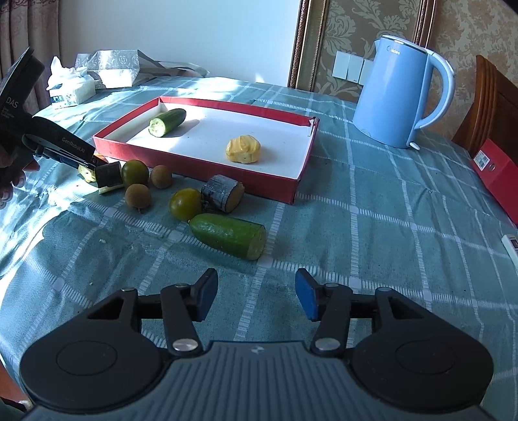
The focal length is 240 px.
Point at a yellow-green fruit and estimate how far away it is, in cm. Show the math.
Position in the image: (186, 202)
Edges: (171, 213), (201, 194)
Size in pixels = sqrt((201 - 171)^2 + (213 - 194)^2) = 36 px
Real size: about 3.6 cm
Depth = focal length * real size / size in pixels = 240 * 3.6 / 36 = 24.0 cm
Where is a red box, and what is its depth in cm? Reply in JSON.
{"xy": [211, 123], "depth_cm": 40.1}
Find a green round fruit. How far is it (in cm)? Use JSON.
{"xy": [135, 173], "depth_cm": 25.7}
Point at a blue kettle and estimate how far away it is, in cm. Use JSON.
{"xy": [389, 111], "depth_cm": 40.7}
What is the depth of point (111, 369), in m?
0.041
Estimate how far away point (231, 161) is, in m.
0.323
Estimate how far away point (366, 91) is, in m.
0.436
